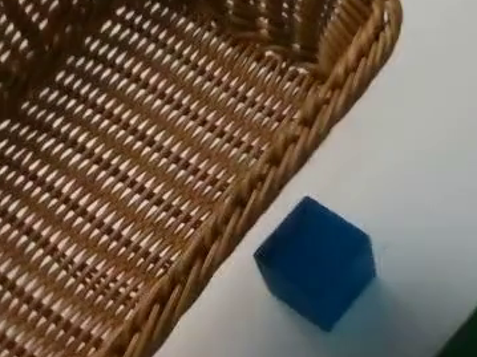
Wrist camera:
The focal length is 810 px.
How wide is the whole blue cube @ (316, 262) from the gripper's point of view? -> 6.7 cm
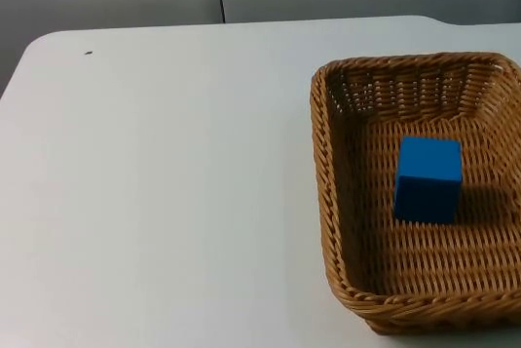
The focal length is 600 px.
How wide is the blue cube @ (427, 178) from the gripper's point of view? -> 5.2 cm
